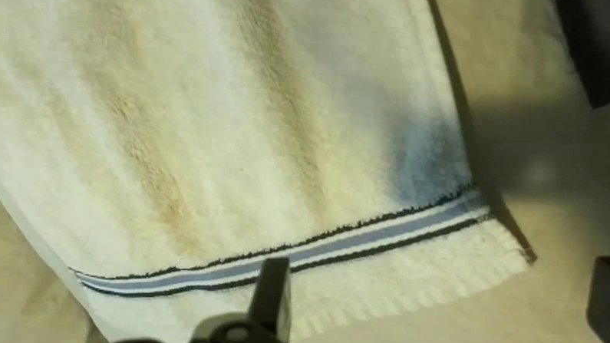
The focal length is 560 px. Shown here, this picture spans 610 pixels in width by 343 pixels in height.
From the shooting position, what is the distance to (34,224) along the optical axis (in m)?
0.379

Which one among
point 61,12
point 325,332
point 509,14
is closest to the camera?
point 509,14

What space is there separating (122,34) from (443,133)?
14.9 cm

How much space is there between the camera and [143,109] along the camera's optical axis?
0.274m

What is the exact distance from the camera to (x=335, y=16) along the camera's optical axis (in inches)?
8.55

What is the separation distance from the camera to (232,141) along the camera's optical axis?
257 millimetres

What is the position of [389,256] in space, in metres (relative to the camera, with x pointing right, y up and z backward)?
(0.038, -0.038, -0.247)

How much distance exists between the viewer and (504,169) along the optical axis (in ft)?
0.730

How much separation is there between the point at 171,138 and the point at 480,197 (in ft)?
0.486

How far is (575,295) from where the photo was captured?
0.236m

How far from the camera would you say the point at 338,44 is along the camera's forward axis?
0.221 m

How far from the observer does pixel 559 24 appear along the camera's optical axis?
222 millimetres

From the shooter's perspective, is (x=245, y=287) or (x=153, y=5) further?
(x=245, y=287)

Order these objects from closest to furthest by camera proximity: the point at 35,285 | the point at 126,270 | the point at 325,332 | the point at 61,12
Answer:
the point at 61,12, the point at 325,332, the point at 126,270, the point at 35,285

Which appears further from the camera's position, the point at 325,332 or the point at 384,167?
the point at 325,332

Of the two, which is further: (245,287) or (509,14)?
(245,287)

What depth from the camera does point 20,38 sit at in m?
0.291

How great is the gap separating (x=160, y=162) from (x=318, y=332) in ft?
0.390

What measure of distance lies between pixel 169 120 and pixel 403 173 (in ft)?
0.381

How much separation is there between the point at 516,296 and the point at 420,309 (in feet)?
0.144

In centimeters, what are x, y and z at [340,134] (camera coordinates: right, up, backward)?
(1.5, 1.5, -23.4)

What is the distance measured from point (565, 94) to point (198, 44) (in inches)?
6.01

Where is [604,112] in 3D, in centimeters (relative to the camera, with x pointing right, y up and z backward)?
(16.1, 3.2, -29.6)
